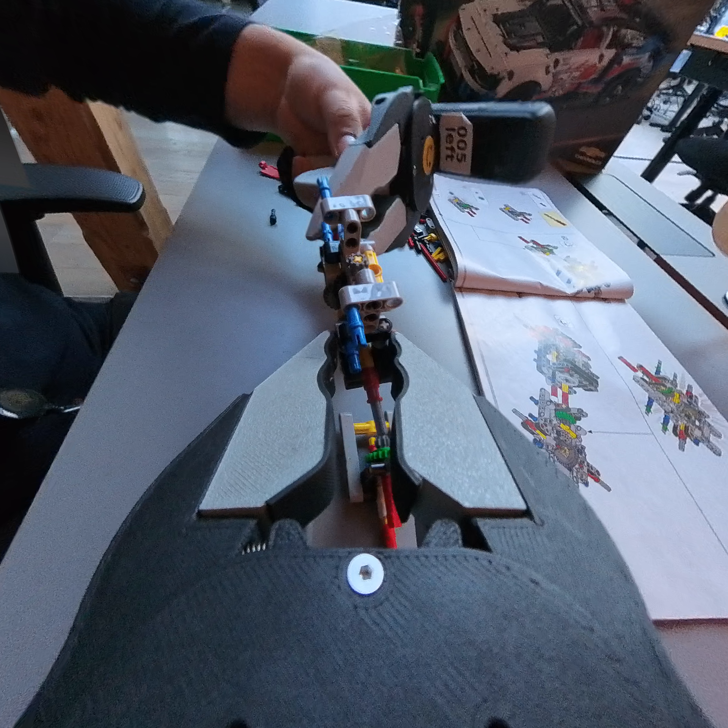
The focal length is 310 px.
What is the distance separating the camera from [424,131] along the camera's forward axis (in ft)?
0.73

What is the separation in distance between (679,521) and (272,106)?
16.09 inches

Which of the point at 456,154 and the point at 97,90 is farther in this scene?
the point at 97,90

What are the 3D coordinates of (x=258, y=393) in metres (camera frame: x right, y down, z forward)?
(-0.033, 0.009, 0.095)

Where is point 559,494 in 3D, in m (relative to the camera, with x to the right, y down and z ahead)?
(0.043, 0.028, 0.067)

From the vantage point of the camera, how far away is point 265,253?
1.042 ft

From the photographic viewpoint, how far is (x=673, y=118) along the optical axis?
3443 mm

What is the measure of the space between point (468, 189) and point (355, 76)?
0.21 meters

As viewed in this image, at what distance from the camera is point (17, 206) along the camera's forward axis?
1.146 feet

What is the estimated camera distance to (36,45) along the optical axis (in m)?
0.25

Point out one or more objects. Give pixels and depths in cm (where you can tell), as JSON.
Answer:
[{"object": "picture box", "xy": [551, 59], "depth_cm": 51.1}, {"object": "chair armrest", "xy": [71, 189], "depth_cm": 36.9}, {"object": "green bin", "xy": [394, 74]}]

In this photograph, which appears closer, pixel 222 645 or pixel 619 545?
pixel 222 645

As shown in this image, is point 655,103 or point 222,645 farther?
point 655,103

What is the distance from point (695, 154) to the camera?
1654 millimetres

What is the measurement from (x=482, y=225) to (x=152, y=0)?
36.3cm

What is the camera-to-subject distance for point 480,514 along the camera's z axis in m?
0.06

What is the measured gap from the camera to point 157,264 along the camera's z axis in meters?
0.29

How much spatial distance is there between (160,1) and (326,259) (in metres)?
0.29
